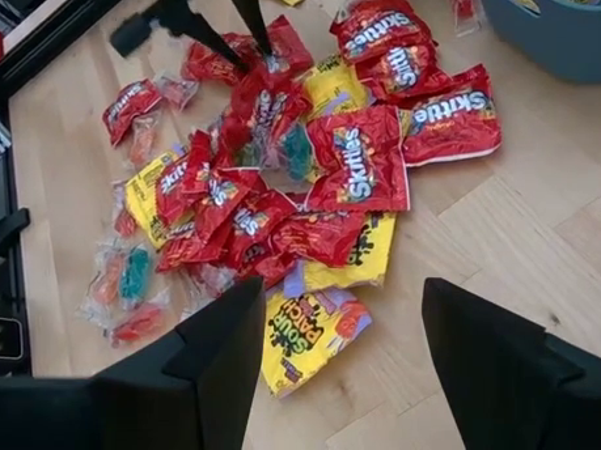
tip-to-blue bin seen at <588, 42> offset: Right by 14.7 cm, up by 6.6 cm, forward by 16.1 cm
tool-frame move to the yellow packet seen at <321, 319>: Left by 0.2 cm, down by 10.3 cm, forward by 14.0 cm
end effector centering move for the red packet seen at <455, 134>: Right by 9.1 cm, up by 0.7 cm
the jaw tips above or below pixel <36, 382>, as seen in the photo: Above
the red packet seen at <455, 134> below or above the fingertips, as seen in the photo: Above
